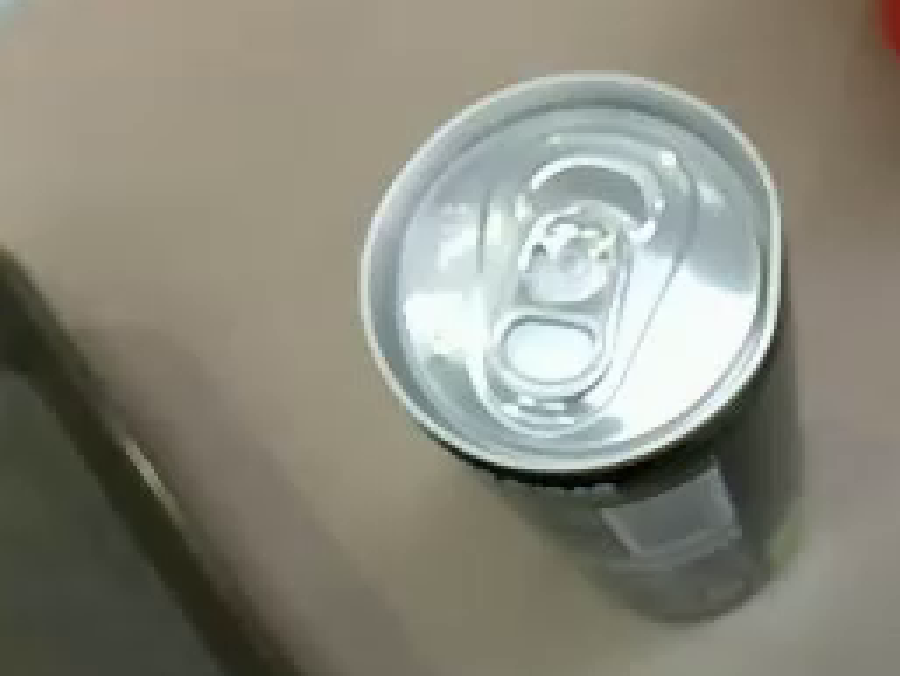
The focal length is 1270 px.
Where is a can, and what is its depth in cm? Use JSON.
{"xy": [569, 295], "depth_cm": 14.4}
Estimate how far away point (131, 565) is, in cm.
26.7
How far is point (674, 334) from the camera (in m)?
0.14
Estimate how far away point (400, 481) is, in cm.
26.3
